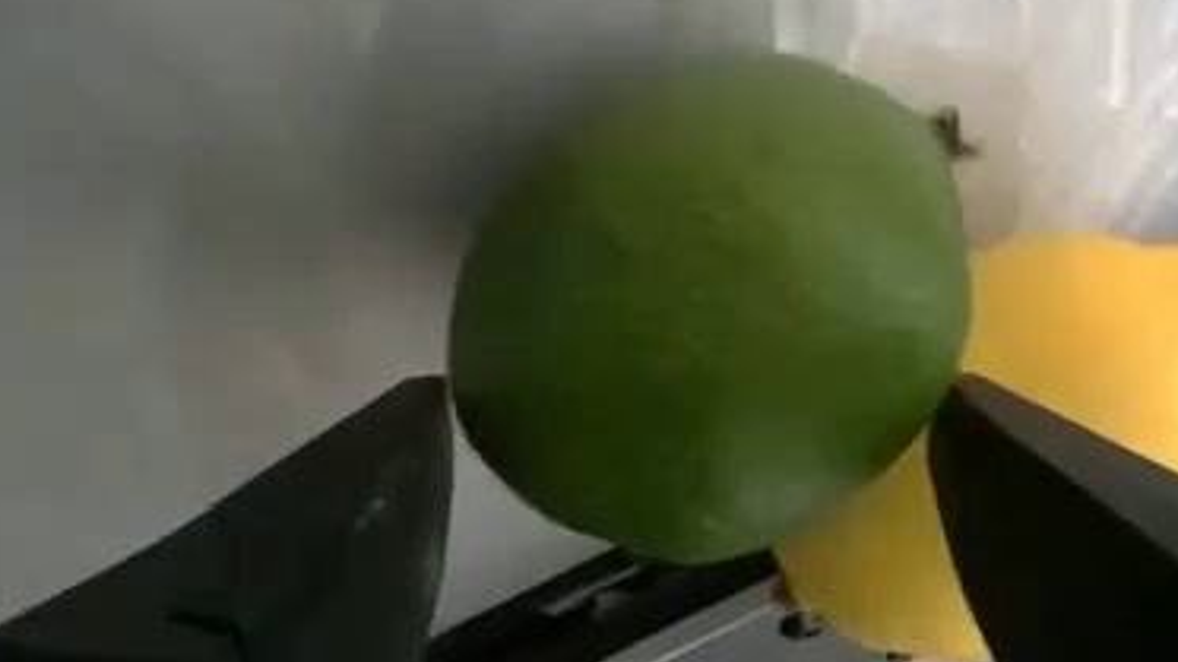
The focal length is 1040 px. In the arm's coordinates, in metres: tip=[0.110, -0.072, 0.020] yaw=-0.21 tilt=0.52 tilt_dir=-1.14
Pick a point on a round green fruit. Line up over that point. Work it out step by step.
Round green fruit: pixel (710, 302)
Where the gripper would land: (696, 427)
Gap right in the image ≈ -0.001 m
Gap up in the image ≈ 0.022 m
Image right, in the arm's axes = (cos(yaw), sin(yaw)) = (cos(-0.21), sin(-0.21)) = (0.978, -0.208)
Image up, in the arm's axes = (-sin(yaw), cos(yaw)) = (0.208, 0.978)
Move = gap right * image right + gap up * image up = -0.001 * (0.978, -0.208) + 0.022 * (0.208, 0.978) = (0.004, 0.022) m
New position = tip + move = (0.110, -0.072) + (0.004, 0.022) = (0.114, -0.050) m
Distance to move = sqrt(0.004^2 + 0.022^2) = 0.022 m
Already lined up (within 0.02 m)? 0.022 >= 0.02, so no
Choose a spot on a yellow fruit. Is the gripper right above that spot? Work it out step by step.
Yellow fruit: pixel (1106, 403)
Where the gripper would land: (696, 427)
Gap right in the image ≈ 0.049 m
Gap up in the image ≈ -0.006 m (measured in the arm's xy plane; from this camera angle, the point appears above the landing spot)
Image right, in the arm's axes = (cos(yaw), sin(yaw)) = (cos(-0.21), sin(-0.21)) = (0.978, -0.208)
Image up, in the arm's axes = (-sin(yaw), cos(yaw)) = (0.208, 0.978)
Move = gap right * image right + gap up * image up = 0.049 * (0.978, -0.208) + (-0.006) * (0.208, 0.978) = (0.047, -0.016) m
New position = tip + move = (0.110, -0.072) + (0.047, -0.016) = (0.157, -0.088) m
Distance to move = sqrt(0.047^2 + (-0.016)^2) = 0.050 m
Lined up (within 0.02 m)? 0.050 >= 0.02, so no
